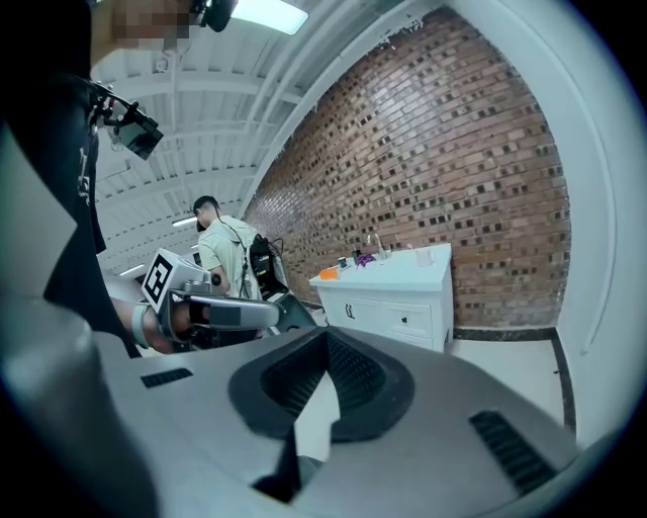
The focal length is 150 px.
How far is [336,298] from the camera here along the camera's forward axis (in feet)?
3.889

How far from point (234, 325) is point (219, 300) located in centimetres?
3.0

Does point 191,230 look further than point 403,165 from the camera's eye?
Yes

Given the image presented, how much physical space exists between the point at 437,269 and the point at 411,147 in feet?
2.702

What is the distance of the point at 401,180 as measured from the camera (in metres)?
0.972

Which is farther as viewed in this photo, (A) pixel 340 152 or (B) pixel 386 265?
(A) pixel 340 152

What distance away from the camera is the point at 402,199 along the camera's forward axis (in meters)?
1.018

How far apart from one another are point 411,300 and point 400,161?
3.067 ft

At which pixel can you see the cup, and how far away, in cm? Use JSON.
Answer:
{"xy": [424, 257], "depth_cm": 80.2}

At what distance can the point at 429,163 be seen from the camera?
0.796 meters

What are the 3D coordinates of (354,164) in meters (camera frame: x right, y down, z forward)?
(0.247, -0.785, 1.196)

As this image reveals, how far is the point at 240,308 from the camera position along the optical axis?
14.6 cm

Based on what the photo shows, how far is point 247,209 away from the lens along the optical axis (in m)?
3.656

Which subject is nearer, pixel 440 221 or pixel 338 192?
pixel 440 221

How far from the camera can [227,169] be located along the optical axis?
2.433m

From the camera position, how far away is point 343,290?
1.090m

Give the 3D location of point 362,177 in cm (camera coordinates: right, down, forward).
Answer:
(30.9, -65.4, 118.7)

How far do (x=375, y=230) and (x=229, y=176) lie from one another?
9.587ft
